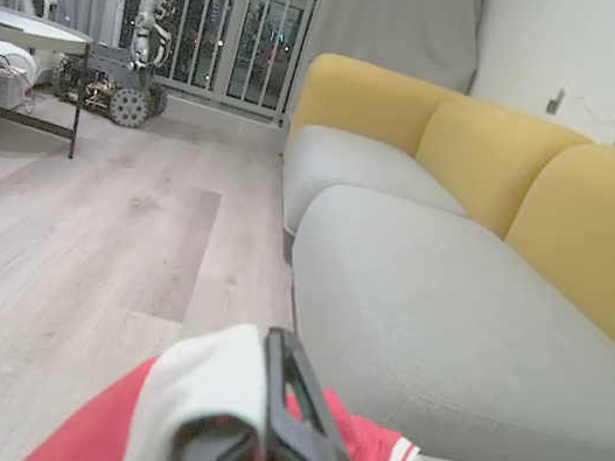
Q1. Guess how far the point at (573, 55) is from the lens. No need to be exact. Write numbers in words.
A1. eight feet

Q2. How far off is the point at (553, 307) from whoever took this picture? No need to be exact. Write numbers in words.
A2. four feet

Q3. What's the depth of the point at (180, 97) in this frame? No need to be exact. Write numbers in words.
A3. thirteen feet

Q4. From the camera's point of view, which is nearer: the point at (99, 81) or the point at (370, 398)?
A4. the point at (370, 398)

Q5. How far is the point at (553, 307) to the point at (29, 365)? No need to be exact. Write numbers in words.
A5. three feet

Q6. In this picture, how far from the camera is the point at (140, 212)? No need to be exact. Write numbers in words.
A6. seven feet

